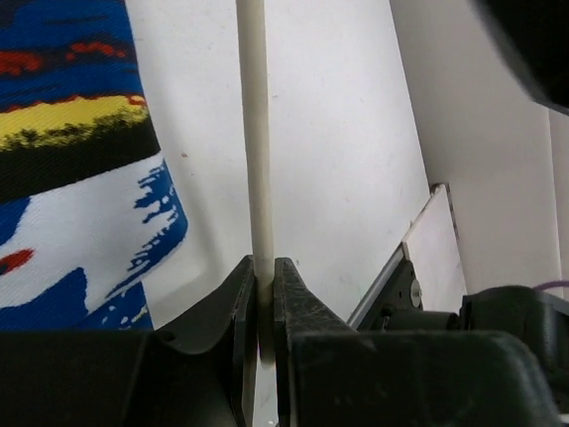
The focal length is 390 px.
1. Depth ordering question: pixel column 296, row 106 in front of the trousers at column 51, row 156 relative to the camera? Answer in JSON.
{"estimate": false}
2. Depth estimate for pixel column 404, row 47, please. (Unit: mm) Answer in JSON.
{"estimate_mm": 521}
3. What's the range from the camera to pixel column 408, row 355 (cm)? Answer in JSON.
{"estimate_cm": 3}
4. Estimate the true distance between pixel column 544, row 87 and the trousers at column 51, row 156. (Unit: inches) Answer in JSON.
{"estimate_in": 6}
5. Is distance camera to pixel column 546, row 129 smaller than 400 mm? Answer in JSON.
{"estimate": false}
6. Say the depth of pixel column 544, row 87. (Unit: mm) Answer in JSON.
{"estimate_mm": 129}
